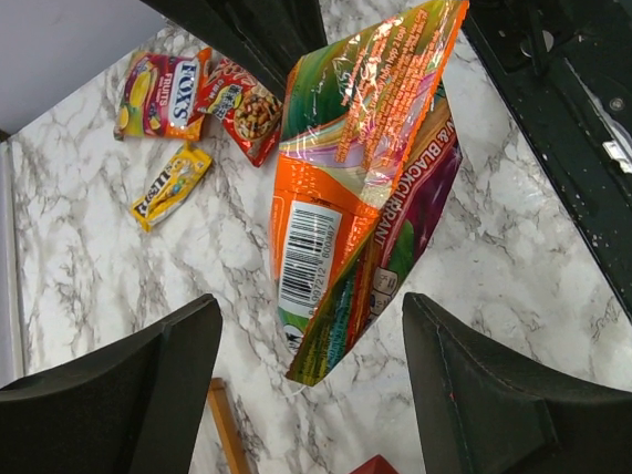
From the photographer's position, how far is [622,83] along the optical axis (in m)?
0.386

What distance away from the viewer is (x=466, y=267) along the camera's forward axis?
405 millimetres

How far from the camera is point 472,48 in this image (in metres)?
0.459

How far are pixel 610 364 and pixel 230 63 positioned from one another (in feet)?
1.631

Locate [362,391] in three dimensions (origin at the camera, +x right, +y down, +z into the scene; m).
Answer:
(0.045, 0.151, 0.417)

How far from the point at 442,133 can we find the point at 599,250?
0.977ft

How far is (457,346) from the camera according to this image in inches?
3.70

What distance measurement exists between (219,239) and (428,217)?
0.408m

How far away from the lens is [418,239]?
0.506 ft

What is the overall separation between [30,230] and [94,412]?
2.442 feet

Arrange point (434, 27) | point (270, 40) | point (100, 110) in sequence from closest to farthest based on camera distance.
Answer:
1. point (434, 27)
2. point (270, 40)
3. point (100, 110)

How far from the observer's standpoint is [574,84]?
0.404 m

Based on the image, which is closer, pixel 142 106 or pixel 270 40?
pixel 270 40

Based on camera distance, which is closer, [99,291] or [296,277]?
[296,277]

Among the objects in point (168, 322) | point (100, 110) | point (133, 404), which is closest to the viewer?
point (133, 404)

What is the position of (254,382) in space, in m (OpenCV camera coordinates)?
(-0.067, 0.158, 0.467)

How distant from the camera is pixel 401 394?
40.1 cm

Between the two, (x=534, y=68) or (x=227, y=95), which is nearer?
(x=534, y=68)

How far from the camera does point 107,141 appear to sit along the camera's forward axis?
2.177ft

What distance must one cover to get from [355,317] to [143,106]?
55.8 centimetres

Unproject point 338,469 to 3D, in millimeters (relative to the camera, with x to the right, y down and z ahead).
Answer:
(21, 223, 408)

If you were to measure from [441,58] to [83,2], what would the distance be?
69.1 centimetres

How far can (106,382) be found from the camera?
0.077 meters
